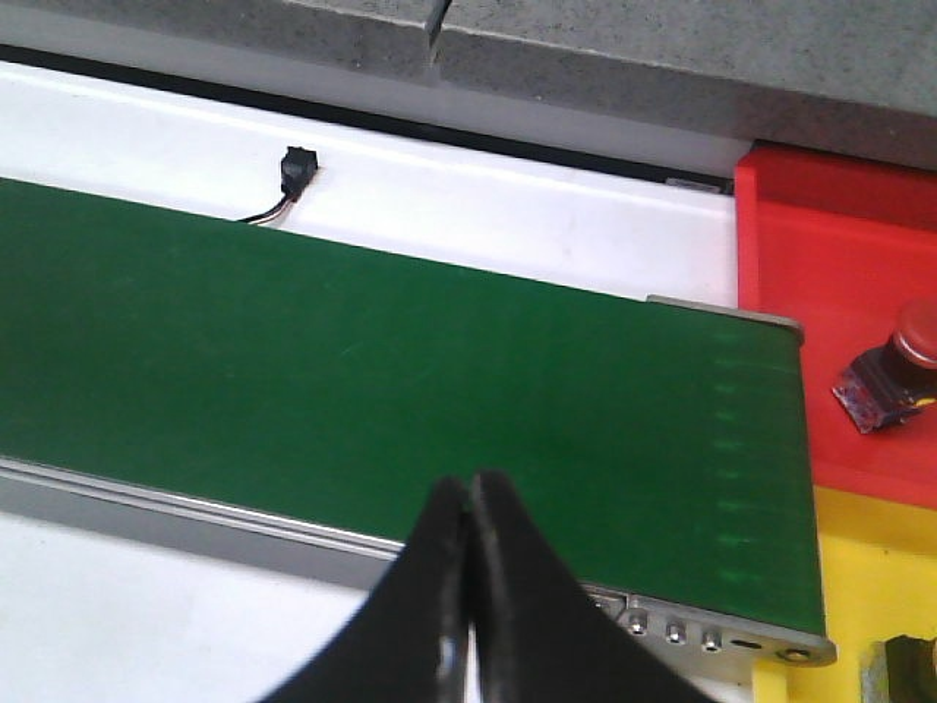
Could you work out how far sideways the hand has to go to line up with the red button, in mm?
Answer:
Right: 216 mm
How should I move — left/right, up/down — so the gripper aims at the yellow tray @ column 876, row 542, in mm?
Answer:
Right: 203 mm, then down: 155 mm
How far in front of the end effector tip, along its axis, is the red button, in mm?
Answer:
Approximately 236 mm
